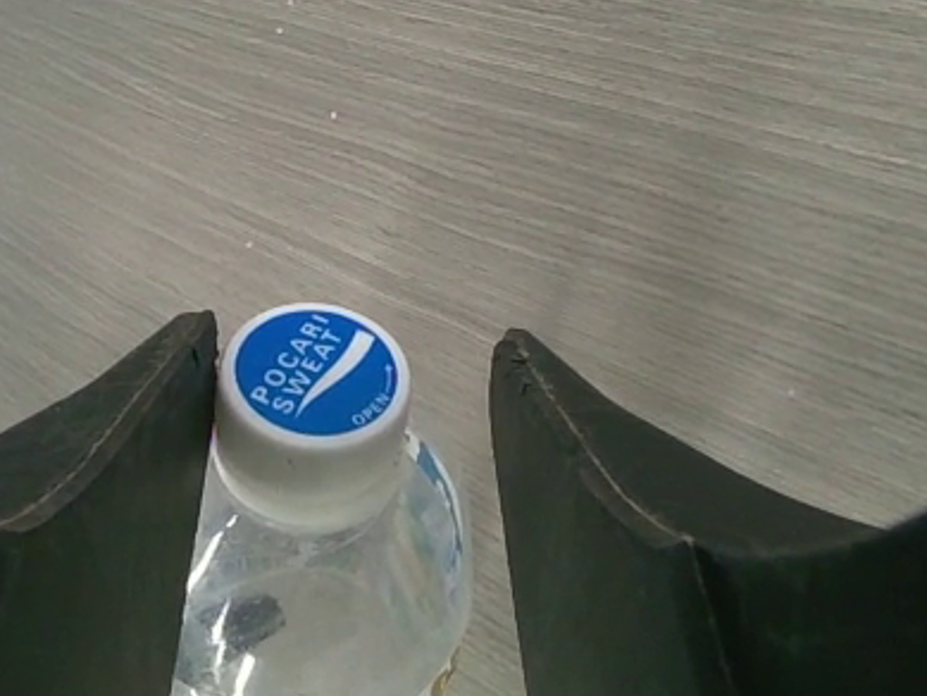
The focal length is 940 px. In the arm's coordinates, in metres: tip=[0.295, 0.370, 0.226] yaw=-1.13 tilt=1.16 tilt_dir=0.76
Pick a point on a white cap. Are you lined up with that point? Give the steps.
White cap: at (310, 415)
Going straight down, the gripper lands at: (348, 347)
Gap right in the picture ≈ 0.004 m
Gap up in the picture ≈ -0.011 m
Picture right, in the arm's axes = (cos(yaw), sin(yaw)) = (cos(-1.13), sin(-1.13)) = (0.427, -0.904)
Picture up, in the arm's axes = (-sin(yaw), cos(yaw)) = (0.904, 0.427)
Move = gap right × picture right + gap up × picture up = 0.004 × (0.427, -0.904) + (-0.011) × (0.904, 0.427) = (-0.008, -0.008) m
Target = tip + move = (0.295, 0.370) + (-0.008, -0.008) = (0.287, 0.362) m
Distance to move = √((-0.008)² + (-0.008)²) = 0.011 m
Lined up (within 0.02 m)? 0.011 < 0.02, so yes
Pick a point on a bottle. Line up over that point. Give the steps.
Bottle: at (327, 582)
Going straight down, the gripper lands at: (348, 347)
Gap right in the picture ≈ -0.005 m
Gap up in the picture ≈ -0.036 m
Picture right, in the arm's axes = (cos(yaw), sin(yaw)) = (cos(-1.13), sin(-1.13)) = (0.427, -0.904)
Picture up, in the arm's axes = (-sin(yaw), cos(yaw)) = (0.904, 0.427)
Move = gap right × picture right + gap up × picture up = -0.005 × (0.427, -0.904) + (-0.036) × (0.904, 0.427) = (-0.035, -0.011) m
Target = tip + move = (0.295, 0.370) + (-0.035, -0.011) = (0.260, 0.359) m
Distance to move = √((-0.035)² + (-0.011)²) = 0.037 m
Lined up already (within 0.02 m)? 0.037 ≥ 0.02, so no
